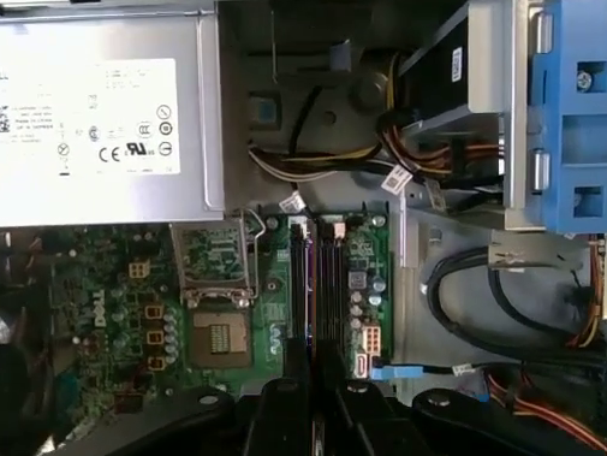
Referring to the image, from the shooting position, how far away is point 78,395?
13.05 inches

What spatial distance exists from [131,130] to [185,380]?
21.6 cm

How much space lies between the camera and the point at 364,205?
33.3cm

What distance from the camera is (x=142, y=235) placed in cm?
32.1

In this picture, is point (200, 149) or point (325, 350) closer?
point (325, 350)

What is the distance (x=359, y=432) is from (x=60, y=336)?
296mm

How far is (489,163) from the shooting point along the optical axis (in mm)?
329

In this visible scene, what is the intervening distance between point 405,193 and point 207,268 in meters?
0.14

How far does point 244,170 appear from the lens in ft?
0.89

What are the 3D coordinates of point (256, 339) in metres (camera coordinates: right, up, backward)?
(-0.033, -0.078, -0.332)

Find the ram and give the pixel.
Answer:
(313, 326)

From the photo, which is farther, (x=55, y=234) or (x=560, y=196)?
(x=55, y=234)

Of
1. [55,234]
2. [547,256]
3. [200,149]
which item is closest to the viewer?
[200,149]

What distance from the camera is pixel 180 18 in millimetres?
171

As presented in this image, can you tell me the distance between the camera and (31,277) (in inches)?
10.79

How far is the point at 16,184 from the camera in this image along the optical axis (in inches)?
6.90

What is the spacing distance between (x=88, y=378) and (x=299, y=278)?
0.551 feet

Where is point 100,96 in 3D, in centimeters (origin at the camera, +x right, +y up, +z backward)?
(-7.6, 4.9, -17.3)
